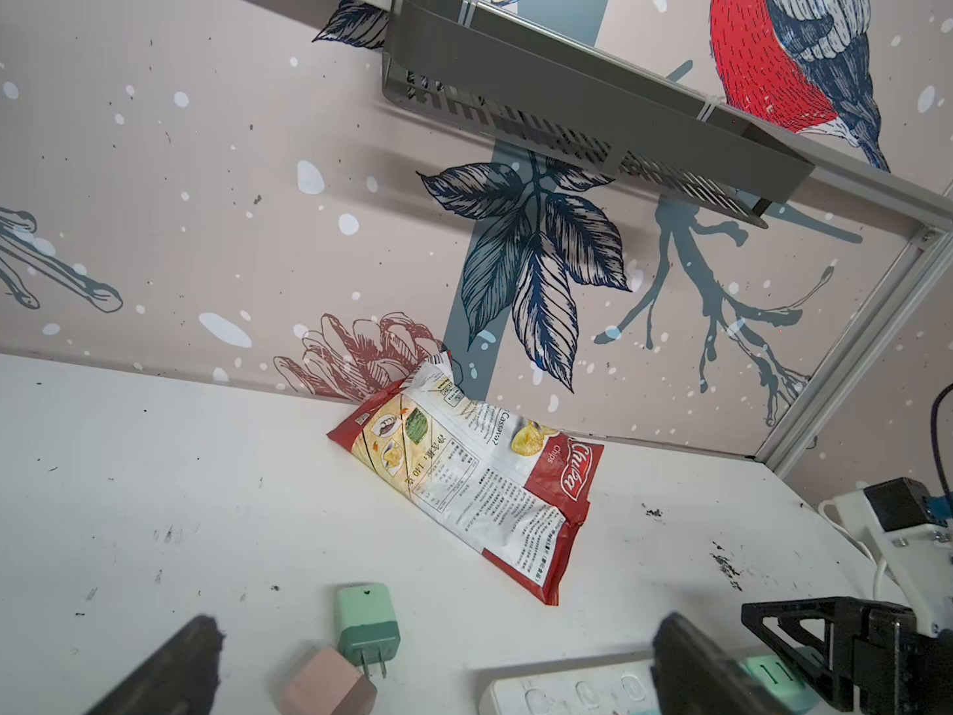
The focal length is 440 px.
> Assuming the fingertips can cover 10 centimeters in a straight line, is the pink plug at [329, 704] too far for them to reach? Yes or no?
yes
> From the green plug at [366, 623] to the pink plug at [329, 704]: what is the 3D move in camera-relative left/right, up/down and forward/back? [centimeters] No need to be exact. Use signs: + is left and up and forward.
[2, -2, -5]
